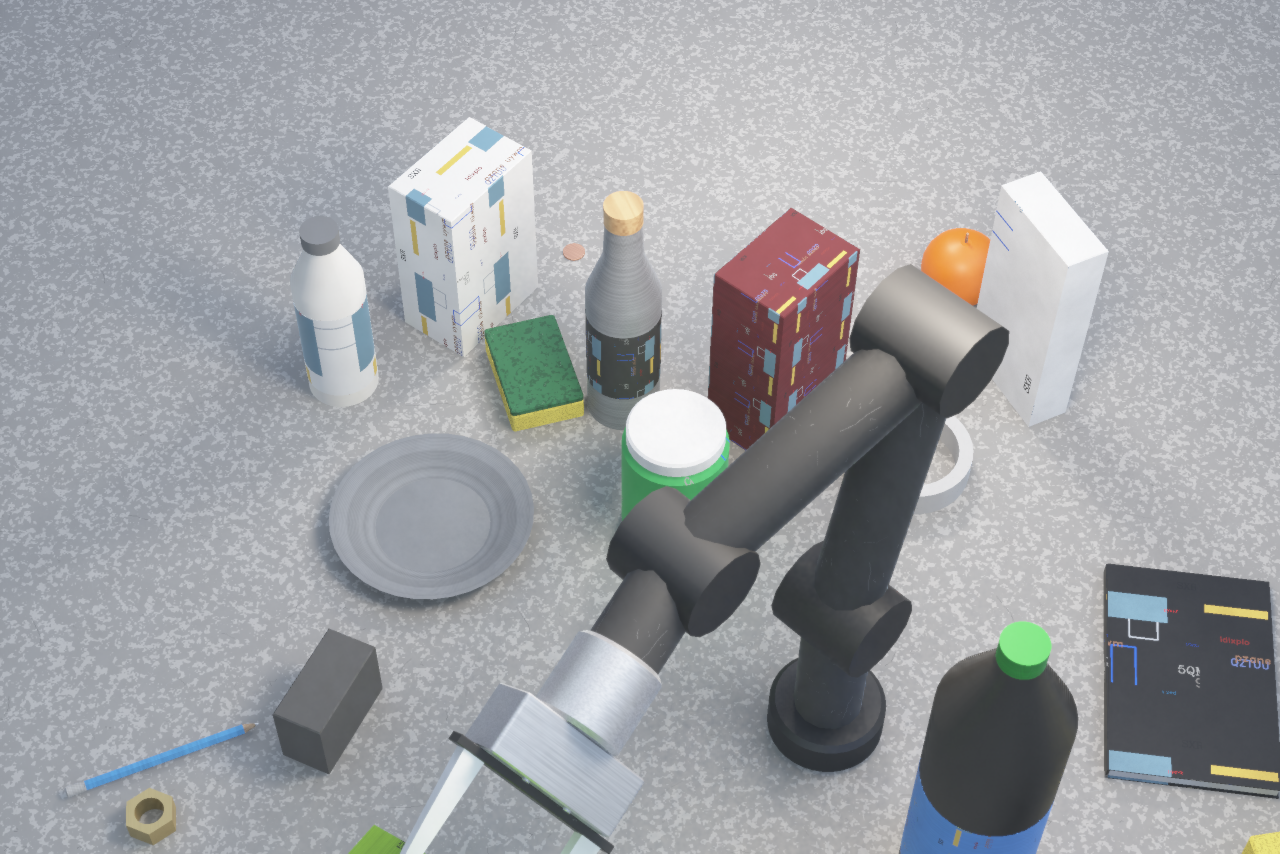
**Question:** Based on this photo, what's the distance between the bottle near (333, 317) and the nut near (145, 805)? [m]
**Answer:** 0.40m

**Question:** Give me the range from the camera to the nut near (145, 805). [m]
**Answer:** 1.46m

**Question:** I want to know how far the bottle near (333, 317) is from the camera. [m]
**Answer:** 1.61m

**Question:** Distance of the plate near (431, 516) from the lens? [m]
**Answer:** 1.62m

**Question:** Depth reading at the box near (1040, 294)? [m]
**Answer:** 1.59m

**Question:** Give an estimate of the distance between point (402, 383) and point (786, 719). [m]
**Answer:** 0.46m

